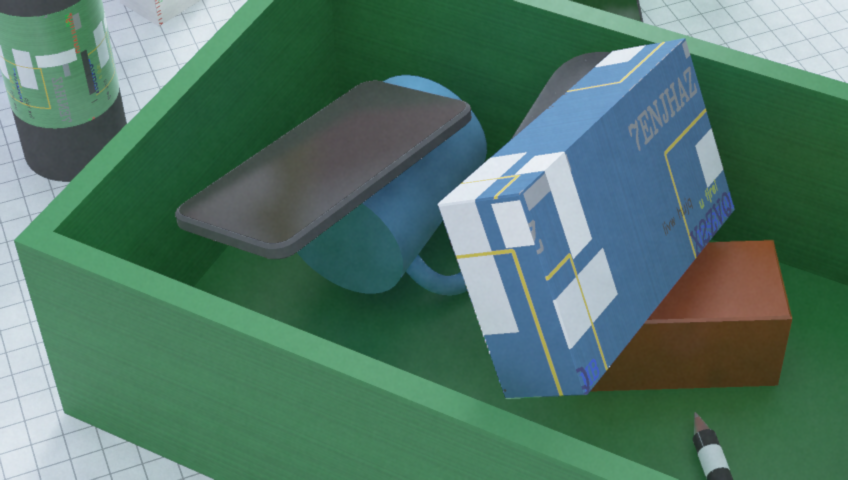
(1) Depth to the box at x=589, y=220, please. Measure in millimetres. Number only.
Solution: 648
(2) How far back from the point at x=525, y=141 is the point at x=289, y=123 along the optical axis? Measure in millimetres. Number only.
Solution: 203
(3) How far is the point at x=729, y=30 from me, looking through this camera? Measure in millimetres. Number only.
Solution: 976
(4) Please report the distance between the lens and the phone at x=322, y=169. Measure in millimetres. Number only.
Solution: 741
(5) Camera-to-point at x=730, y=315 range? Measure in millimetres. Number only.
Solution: 744
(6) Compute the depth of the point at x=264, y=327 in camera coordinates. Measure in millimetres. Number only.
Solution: 657
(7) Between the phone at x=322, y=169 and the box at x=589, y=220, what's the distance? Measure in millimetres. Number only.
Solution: 149
